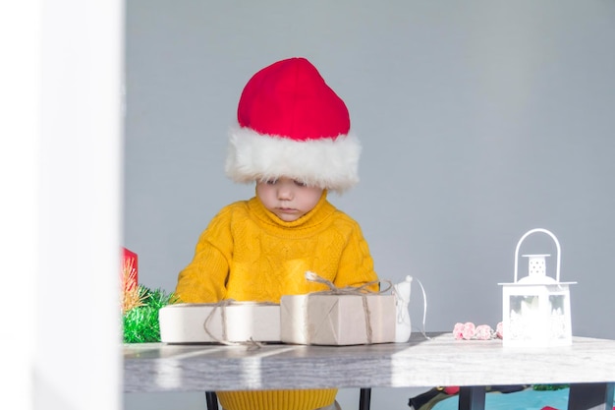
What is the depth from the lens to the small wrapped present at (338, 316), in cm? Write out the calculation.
Edges: (280, 319), (395, 320)
Actual size parallel to the image plane ≈ 16.6 cm
Size in pixels = √((395 - 280)² + (320 - 319)²) = 115 px
Focal length ≈ 1620 px
Distance from the camera = focal length · actual size / size in pixels = 1620 · 16.6 / 115 = 233.8 cm
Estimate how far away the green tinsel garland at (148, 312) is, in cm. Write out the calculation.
Edges: (155, 288), (134, 343)
Actual size parallel to the image plane ≈ 8.8 cm
Size in pixels = √((155 - 134)² + (343 - 288)²) = 59 px
Distance from the camera = focal length · actual size / size in pixels = 1620 · 8.8 / 59 = 241.6 cm
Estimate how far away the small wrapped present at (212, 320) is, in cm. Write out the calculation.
Edges: (158, 324), (280, 321)
Actual size parallel to the image plane ≈ 17.6 cm
Size in pixels = √((280 - 158)² + (324 - 321)²) = 122 px
Distance from the camera = focal length · actual size / size in pixels = 1620 · 17.6 / 122 = 233.7 cm
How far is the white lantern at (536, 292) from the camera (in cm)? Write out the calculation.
Edges: (537, 228), (540, 347)
Actual size parallel to the image plane ≈ 17.7 cm
Size in pixels = √((540 - 537)² + (347 - 228)²) = 119 px
Distance from the camera = focal length · actual size / size in pixels = 1620 · 17.7 / 119 = 241.0 cm
